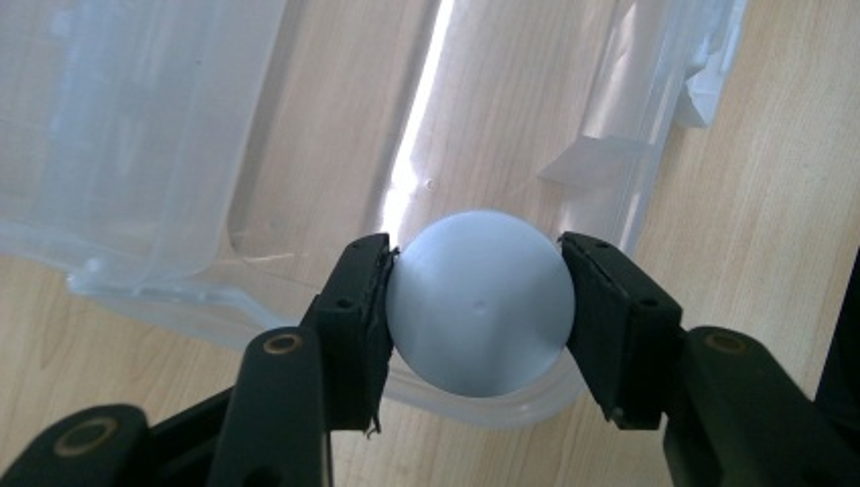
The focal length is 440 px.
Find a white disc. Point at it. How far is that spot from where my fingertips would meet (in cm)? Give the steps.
Where the fingertips would meet: at (467, 272), depth ≈ 11.4 cm
White disc: at (479, 299), depth ≈ 8.4 cm
Ahead = object depth − fingertip depth = 8.4 − 11.4 = -3.0 cm
Right of the fingertips ≈ 0.0 cm
Down from the fingertips ≈ 0.3 cm
Straight-line distance = √(ahead² + right² + down²) = √((-3.0)² + 0.0² + 0.3²) = 3.0 cm
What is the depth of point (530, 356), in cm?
8.4
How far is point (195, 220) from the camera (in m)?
0.249
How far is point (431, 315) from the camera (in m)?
0.085
